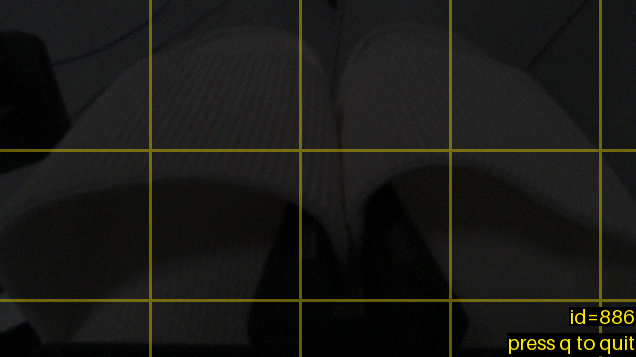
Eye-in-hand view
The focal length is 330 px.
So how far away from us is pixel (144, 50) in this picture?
About 89.0 centimetres
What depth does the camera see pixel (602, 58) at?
About 34.4 centimetres
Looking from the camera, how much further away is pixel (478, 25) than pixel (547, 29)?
About 6.9 centimetres
